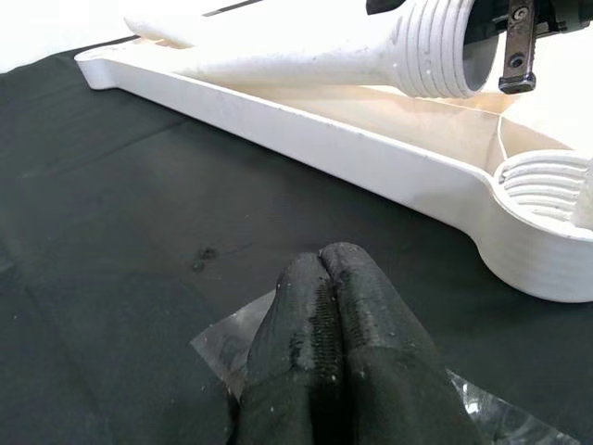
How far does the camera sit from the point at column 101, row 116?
Approx. 39.1 centimeters
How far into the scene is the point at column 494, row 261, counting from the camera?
Approx. 17.4 centimeters
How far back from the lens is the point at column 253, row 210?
Approx. 23.8 centimeters
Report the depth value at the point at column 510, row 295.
Approx. 17.3 centimeters
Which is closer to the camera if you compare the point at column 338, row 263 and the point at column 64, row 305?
The point at column 338, row 263
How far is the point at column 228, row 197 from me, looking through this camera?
Approx. 25.1 centimeters
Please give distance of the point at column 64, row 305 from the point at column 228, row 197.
Approx. 11.1 centimeters
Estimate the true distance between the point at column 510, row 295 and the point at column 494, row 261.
Approx. 1.7 centimeters
